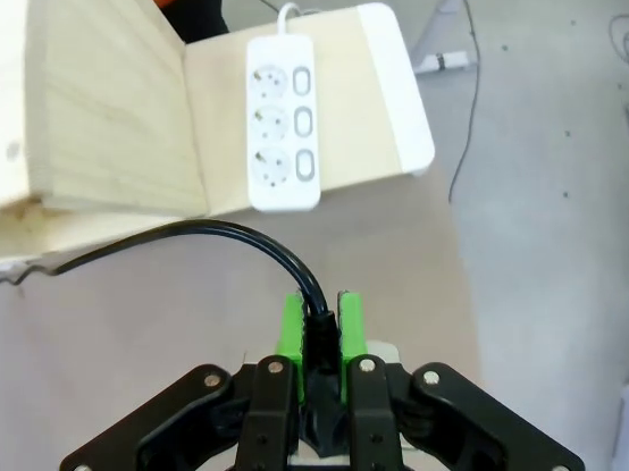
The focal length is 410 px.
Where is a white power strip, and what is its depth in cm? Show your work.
Pixel: (282, 122)
Edge pixels: (247, 109), (316, 106)
Span in pixels = √((316 - 247)² + (109 - 106)²) = 69 px
Physical span ≈ 6.8 cm
Distance from the camera = focal length × physical span / span in pixels = 410 × 6.8 / 69 = 40.4 cm
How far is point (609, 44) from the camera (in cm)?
143.1
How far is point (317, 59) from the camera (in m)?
0.432
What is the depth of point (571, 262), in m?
1.373
